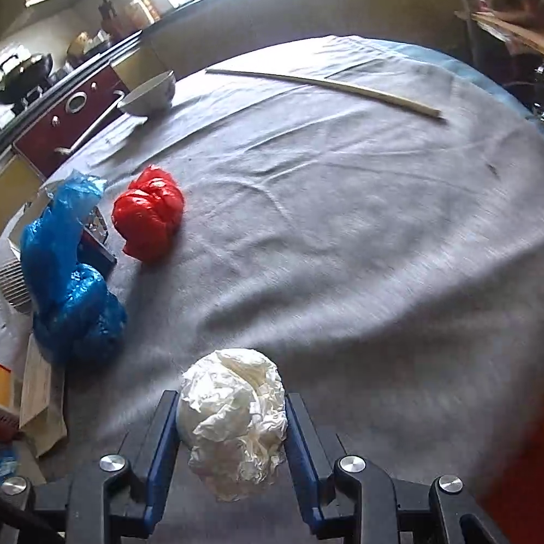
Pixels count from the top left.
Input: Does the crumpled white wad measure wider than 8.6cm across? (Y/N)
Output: N
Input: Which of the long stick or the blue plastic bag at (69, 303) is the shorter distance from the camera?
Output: the blue plastic bag
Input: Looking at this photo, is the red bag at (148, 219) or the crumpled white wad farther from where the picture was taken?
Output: the red bag
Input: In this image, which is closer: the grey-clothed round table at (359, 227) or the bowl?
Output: the grey-clothed round table
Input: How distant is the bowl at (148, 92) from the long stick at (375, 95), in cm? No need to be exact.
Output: ~37cm
